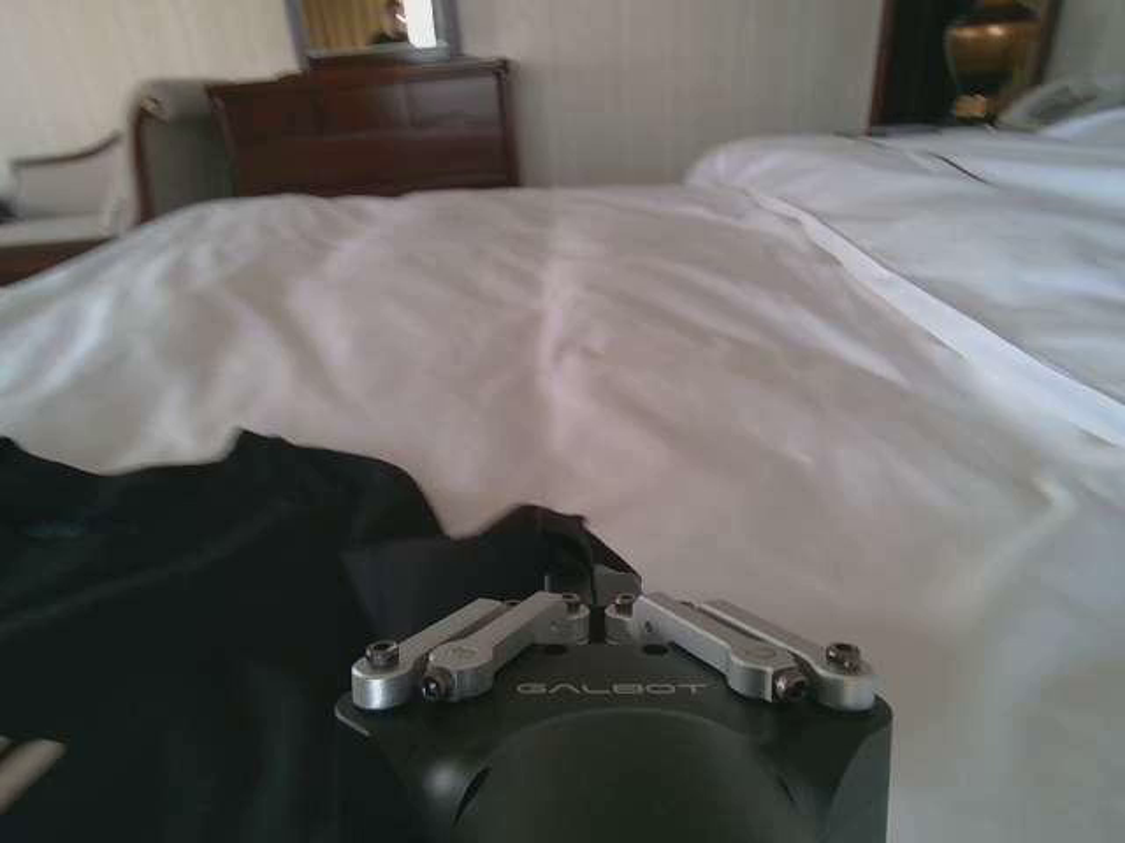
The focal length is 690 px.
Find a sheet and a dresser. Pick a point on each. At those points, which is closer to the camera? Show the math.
Sheet: pixel (693, 369), depth ≈ 49.7 cm
Dresser: pixel (345, 127), depth ≈ 269.0 cm
Depths: 49.7 < 269.0
Closer: sheet
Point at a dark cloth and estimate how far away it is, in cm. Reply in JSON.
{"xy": [185, 619], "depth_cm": 29.3}
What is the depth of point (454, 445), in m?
0.435
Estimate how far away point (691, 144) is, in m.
3.144
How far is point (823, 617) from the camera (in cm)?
28.0
